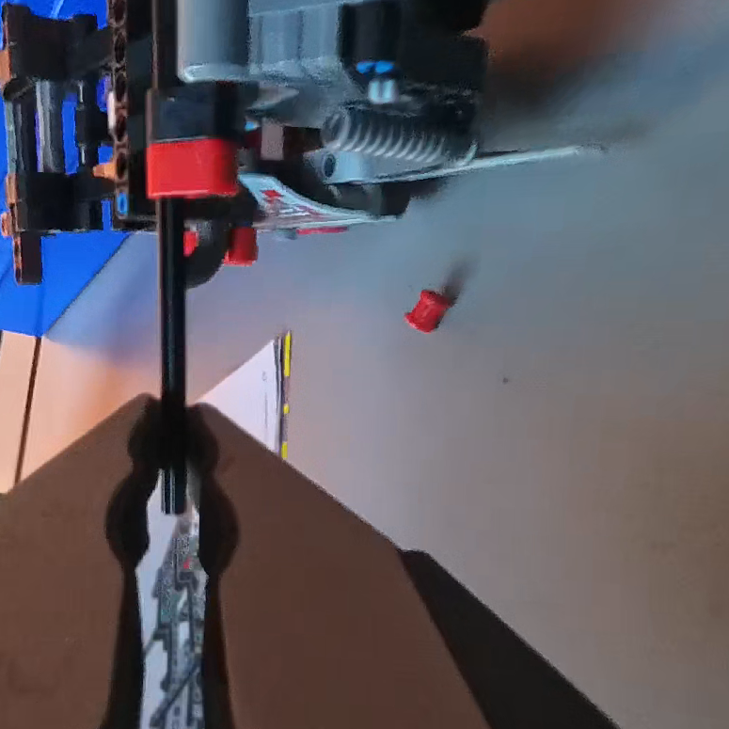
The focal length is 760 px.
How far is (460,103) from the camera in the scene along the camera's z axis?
15.6cm

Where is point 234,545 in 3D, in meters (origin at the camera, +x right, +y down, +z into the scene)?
(-0.017, 0.023, 0.094)

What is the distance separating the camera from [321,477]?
21.2 cm

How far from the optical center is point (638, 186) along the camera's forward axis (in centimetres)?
16.2

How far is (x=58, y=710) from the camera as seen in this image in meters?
0.065

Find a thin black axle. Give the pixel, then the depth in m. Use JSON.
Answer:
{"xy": [169, 319], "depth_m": 0.130}

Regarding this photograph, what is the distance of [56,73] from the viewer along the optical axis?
190mm

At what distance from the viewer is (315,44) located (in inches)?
4.74

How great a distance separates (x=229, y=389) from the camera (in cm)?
26.9

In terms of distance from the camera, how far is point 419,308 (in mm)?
191
